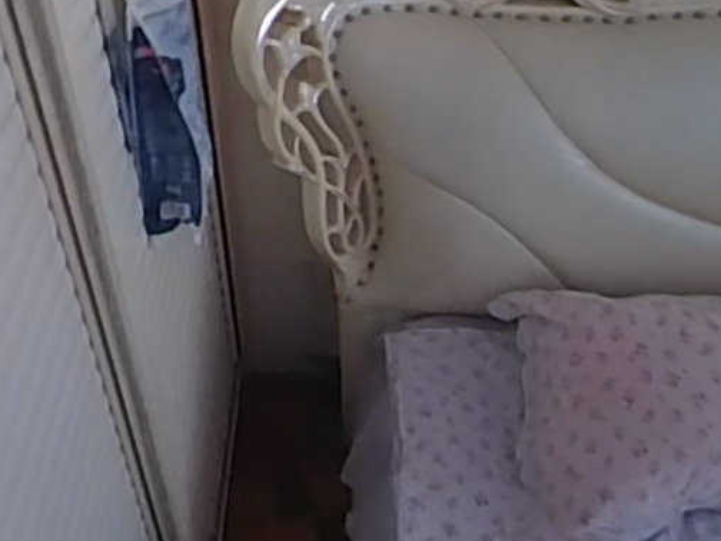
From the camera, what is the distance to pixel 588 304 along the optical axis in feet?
4.529

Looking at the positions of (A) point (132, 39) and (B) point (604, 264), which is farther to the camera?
(B) point (604, 264)

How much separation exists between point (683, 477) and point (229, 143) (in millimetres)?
1007

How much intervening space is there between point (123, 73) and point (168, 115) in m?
0.079

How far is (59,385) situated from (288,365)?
2.358ft

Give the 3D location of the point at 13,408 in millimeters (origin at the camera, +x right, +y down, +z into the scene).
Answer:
(-424, 170, 1193)

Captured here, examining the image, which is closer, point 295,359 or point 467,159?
point 467,159

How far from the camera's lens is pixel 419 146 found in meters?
1.616

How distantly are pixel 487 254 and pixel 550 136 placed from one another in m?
0.216

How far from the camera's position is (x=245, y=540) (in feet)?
5.824

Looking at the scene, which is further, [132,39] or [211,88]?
[211,88]

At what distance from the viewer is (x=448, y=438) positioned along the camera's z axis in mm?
1457

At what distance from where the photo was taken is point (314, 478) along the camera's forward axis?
6.007 ft

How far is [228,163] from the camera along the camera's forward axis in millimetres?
1799

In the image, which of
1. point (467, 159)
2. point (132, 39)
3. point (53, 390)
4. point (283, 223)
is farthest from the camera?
point (283, 223)

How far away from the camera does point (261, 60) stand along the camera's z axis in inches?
54.57

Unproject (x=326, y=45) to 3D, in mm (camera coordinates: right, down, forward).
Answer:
(-50, -342, 1434)

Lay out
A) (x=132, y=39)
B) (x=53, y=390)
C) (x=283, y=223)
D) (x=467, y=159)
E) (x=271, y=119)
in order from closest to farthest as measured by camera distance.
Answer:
(x=132, y=39)
(x=53, y=390)
(x=271, y=119)
(x=467, y=159)
(x=283, y=223)

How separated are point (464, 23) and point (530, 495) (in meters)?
0.753

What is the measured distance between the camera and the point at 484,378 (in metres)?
1.539

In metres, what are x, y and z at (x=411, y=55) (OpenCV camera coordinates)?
(0.085, -0.360, 1.567)

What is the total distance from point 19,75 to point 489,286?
880mm

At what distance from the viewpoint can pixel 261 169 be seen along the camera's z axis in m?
1.774
